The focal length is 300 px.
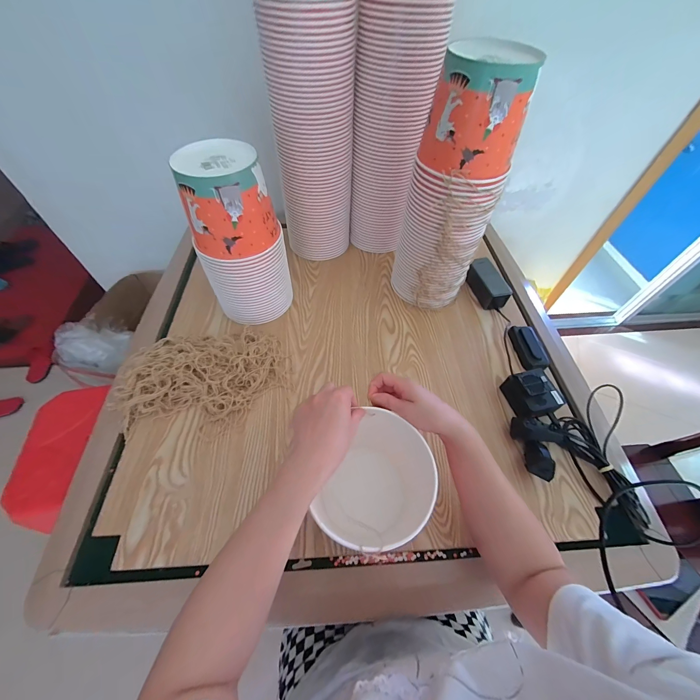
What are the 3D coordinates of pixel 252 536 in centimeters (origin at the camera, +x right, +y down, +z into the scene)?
(-8.9, 17.0, 27.1)

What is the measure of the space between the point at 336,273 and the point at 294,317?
17.6 centimetres

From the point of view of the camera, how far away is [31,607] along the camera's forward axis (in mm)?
399

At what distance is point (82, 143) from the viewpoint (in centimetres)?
89.7

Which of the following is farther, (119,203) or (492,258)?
(119,203)

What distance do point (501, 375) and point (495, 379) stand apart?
18 millimetres

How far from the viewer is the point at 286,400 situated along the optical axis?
56.0 cm

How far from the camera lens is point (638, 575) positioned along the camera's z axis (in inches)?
17.55

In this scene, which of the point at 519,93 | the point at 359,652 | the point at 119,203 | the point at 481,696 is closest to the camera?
the point at 481,696

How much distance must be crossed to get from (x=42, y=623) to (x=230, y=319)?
1.730 feet

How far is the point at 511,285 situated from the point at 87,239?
133.0cm

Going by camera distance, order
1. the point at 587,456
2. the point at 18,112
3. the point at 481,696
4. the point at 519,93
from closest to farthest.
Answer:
the point at 481,696 < the point at 519,93 < the point at 587,456 < the point at 18,112

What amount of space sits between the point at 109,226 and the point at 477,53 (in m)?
1.180

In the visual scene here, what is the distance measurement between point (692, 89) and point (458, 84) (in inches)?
41.79

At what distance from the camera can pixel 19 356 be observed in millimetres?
1640

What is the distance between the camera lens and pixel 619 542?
45.3 centimetres

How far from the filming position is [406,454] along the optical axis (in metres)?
0.477

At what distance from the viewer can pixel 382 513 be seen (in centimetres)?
45.2

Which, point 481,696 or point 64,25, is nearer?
point 481,696

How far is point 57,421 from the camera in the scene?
74.6 cm

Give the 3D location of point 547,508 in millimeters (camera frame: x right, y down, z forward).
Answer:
(306, 247, 462)

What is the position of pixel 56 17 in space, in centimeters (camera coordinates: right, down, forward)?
(-72.9, -82.6, 73.8)
